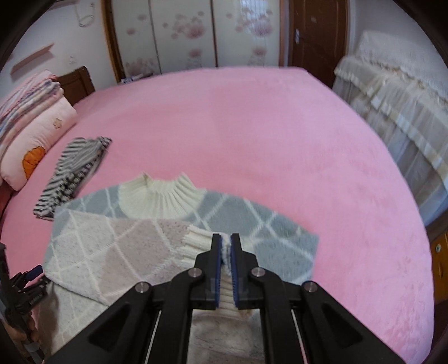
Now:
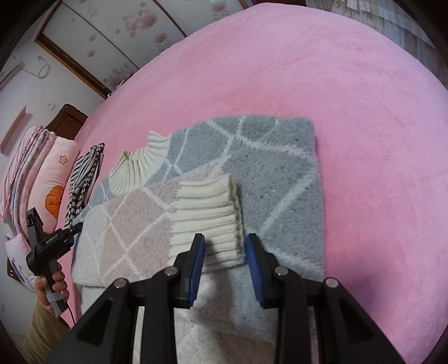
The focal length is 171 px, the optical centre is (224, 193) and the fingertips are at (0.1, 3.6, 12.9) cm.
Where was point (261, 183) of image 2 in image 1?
[280, 266]
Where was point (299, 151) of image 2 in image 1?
[310, 256]
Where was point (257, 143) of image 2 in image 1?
[285, 240]
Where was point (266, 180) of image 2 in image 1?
[285, 266]
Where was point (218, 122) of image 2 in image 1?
[255, 207]
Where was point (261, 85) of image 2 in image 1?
[288, 182]
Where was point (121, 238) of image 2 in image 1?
[132, 266]
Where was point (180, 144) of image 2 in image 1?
[212, 204]
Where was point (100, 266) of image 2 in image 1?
[100, 282]
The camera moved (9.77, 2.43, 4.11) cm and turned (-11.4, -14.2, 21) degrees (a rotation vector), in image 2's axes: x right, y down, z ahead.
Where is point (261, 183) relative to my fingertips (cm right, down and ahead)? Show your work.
Same point in image 1: (280, 266)
Lens distortion: too large to triangulate
Estimated depth: about 12.5 cm
Right of the camera = (x - centre x) * depth / focal length = (261 - 224) * 12.5 / 171 = 2.7 cm
Down from the camera = (y - centre y) * depth / focal length = (183 - 193) * 12.5 / 171 = -0.7 cm
From the fingertips = (right, down, depth) - fingertips = (2.7, -0.7, 12.5) - (0.1, 3.6, 12.9) = (2.6, -4.3, -0.4) cm
Would the fingertips close on that exact spot? no
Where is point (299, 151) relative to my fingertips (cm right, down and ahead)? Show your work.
Same point in image 1: (310, 256)
Lens distortion: too large to triangulate
Estimated depth: about 11.4 cm
Right of the camera: about 5.4 cm
Down from the camera: about -3.0 cm
From the fingertips = (right, down, depth) - fingertips = (5.4, -3.0, 11.4) - (0.1, 3.6, 12.9) = (5.3, -6.6, -1.5) cm
Would the fingertips close on that exact spot? no
